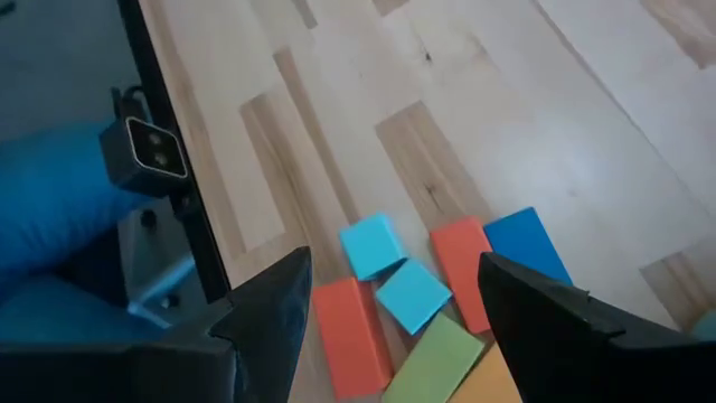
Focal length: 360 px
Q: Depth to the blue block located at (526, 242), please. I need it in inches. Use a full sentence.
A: Looking through the camera, the blue block located at (526, 242) is about 7.8 inches away.
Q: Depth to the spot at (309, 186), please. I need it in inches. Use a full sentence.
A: Looking through the camera, the spot at (309, 186) is about 10.2 inches away.
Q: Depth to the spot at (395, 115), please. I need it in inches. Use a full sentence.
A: Looking through the camera, the spot at (395, 115) is about 9.8 inches away.
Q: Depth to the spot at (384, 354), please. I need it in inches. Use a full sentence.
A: Looking through the camera, the spot at (384, 354) is about 8.2 inches away.
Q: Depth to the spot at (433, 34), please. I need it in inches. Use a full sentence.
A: Looking through the camera, the spot at (433, 34) is about 10.0 inches away.
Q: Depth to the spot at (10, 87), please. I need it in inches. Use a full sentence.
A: Looking through the camera, the spot at (10, 87) is about 64.0 inches away.
